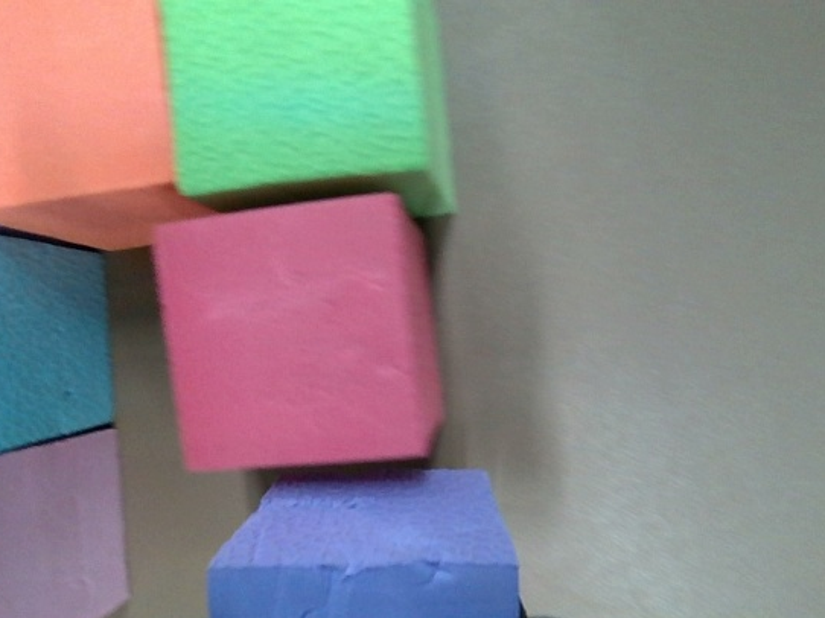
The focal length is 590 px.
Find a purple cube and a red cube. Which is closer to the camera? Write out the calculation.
Purple cube: at (366, 609), depth ≈ 10.6 cm
Red cube: at (294, 326), depth ≈ 13.3 cm
Comparison: 10.6 < 13.3
Closer: purple cube
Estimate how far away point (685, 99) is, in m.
0.178
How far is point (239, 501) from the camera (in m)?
0.203
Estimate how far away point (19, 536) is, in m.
0.163
